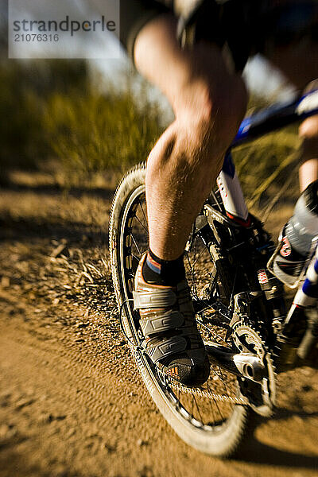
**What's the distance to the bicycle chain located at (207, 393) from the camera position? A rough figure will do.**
Estimated at 1128 mm.

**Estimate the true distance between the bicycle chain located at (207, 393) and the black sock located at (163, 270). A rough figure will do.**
Best guess: 369 mm.

